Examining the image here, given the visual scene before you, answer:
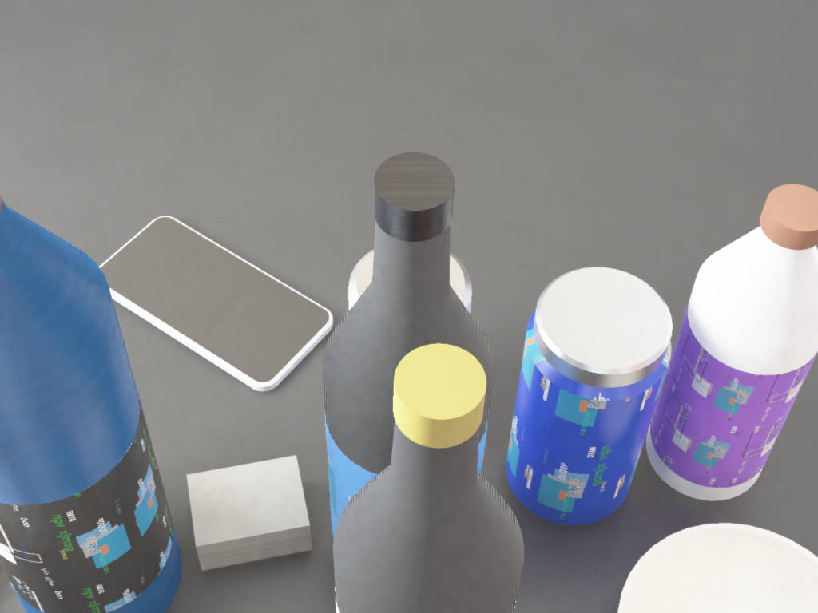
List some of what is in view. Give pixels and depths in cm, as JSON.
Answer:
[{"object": "block", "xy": [248, 512], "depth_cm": 67.4}, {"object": "bottle", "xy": [740, 353], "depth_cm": 61.0}]

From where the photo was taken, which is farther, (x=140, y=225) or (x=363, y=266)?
(x=140, y=225)

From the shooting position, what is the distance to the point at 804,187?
1.904 ft

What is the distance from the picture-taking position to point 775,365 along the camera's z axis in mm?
611

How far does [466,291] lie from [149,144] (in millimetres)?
338

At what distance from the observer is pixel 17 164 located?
2.873 ft

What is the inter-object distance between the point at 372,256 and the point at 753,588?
275 millimetres

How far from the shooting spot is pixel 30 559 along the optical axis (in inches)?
22.61

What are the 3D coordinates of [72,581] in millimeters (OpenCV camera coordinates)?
(-161, 132, 591)

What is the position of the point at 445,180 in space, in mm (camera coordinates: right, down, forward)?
(13, -46, 455)

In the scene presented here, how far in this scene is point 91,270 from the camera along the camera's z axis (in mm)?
502

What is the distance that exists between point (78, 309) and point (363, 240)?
0.37m

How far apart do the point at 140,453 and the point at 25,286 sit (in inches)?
5.12

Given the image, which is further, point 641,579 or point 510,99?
point 510,99

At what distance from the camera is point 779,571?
0.67 meters

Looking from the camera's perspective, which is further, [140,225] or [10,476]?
[140,225]

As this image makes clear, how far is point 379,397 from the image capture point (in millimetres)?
515

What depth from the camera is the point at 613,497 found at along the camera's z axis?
2.250 ft
